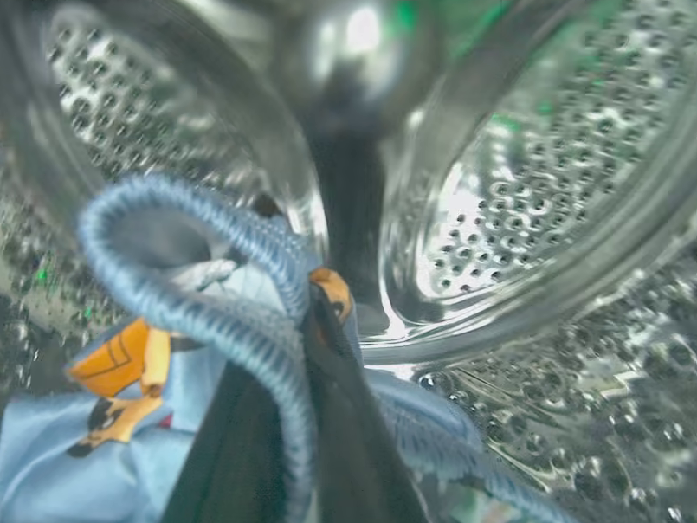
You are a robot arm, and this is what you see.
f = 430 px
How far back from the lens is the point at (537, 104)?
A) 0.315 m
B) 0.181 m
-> A
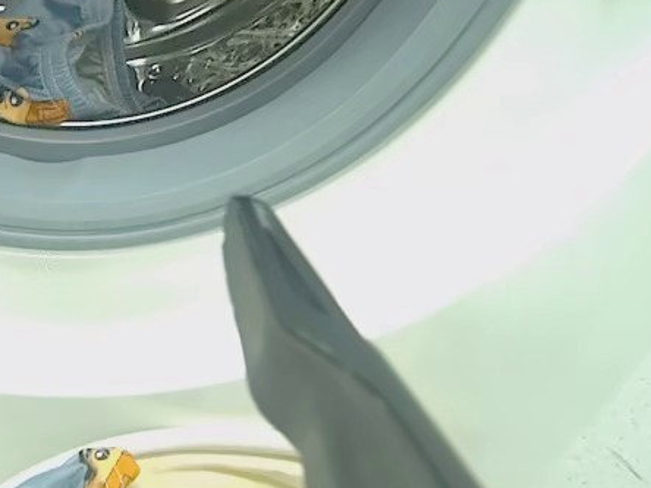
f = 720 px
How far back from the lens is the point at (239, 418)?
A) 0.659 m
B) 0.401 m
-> B
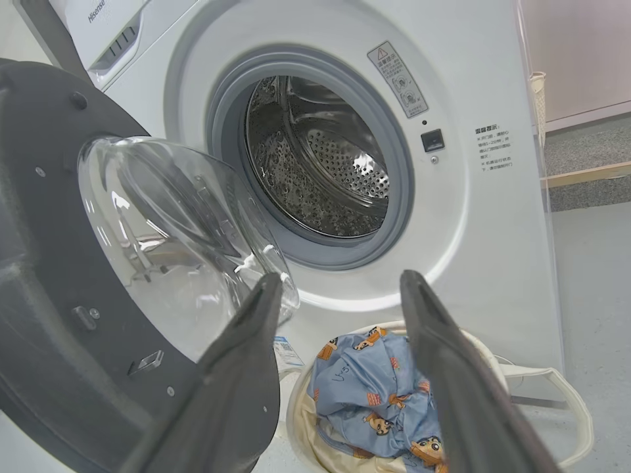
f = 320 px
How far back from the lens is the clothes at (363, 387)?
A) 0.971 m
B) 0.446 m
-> B
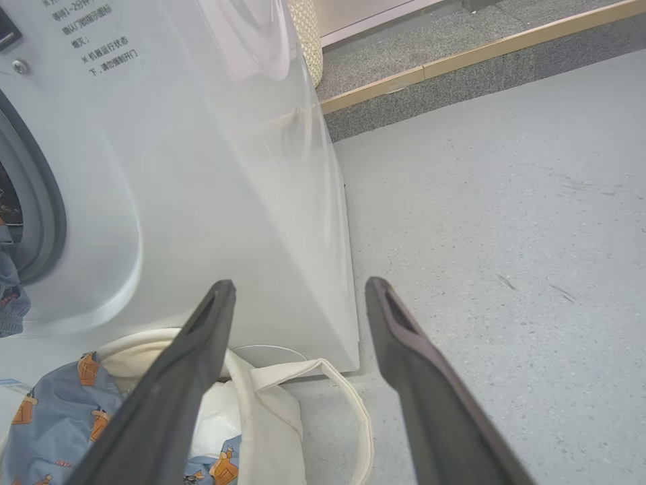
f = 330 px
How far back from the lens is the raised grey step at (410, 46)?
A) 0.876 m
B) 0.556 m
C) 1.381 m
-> A
